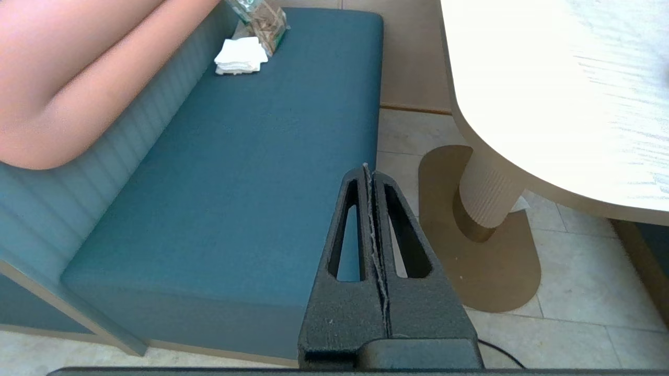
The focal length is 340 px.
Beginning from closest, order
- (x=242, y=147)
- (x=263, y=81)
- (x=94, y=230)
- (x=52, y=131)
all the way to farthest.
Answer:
(x=52, y=131) → (x=94, y=230) → (x=242, y=147) → (x=263, y=81)

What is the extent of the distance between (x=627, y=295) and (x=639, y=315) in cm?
6.6

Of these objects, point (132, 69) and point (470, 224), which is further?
point (470, 224)

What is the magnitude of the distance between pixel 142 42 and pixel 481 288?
109.3 cm

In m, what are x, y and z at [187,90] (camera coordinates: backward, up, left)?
(-0.902, 0.272, 0.397)

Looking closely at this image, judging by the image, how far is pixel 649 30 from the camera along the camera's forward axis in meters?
0.58

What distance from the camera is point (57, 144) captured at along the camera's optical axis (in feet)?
1.66

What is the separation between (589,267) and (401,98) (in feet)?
3.37

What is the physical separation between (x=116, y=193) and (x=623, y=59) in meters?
0.91

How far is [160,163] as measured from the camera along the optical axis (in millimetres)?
733

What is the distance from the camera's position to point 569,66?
487 mm

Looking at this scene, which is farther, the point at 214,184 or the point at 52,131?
the point at 214,184

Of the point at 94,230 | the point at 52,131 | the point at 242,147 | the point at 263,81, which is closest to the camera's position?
the point at 52,131

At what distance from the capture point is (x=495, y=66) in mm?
475

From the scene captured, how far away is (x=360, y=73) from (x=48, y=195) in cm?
77.9

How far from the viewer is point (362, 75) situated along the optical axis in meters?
0.99

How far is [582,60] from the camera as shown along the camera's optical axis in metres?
0.50

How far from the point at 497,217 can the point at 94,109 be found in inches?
40.05

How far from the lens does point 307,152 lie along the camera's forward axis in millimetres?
764

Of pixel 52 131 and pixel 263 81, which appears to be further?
pixel 263 81

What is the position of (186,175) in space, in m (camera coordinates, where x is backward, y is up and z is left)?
(-0.710, 0.036, 0.313)

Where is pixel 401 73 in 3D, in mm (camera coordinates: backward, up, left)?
(-1555, 546, -296)

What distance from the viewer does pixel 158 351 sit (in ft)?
2.85
